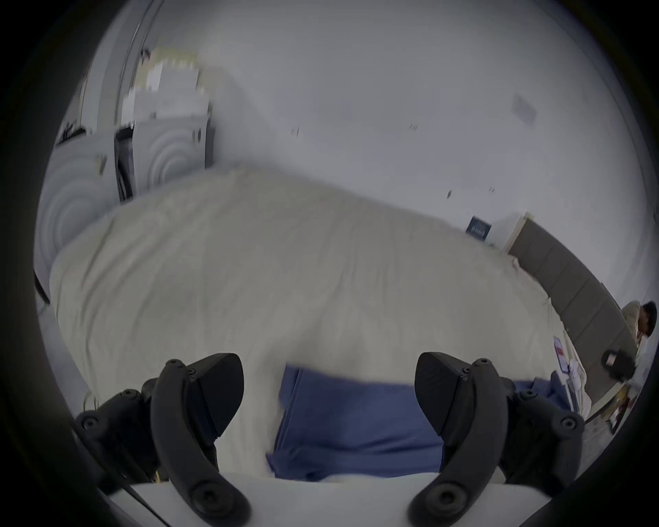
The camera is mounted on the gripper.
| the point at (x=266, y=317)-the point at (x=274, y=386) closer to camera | The point at (x=274, y=386) |
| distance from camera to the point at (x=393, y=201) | 1067 millimetres |
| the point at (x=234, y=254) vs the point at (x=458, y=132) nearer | The point at (x=234, y=254) |
